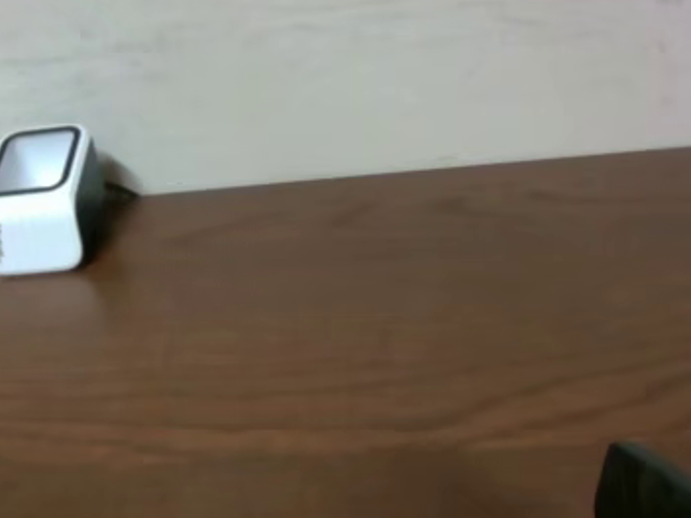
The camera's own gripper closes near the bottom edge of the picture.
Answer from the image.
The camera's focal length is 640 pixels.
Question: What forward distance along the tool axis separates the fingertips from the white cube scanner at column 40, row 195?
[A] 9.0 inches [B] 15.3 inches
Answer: B

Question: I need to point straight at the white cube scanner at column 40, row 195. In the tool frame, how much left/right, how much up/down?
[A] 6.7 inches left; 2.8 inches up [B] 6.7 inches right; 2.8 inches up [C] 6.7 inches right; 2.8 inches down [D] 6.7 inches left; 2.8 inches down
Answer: D

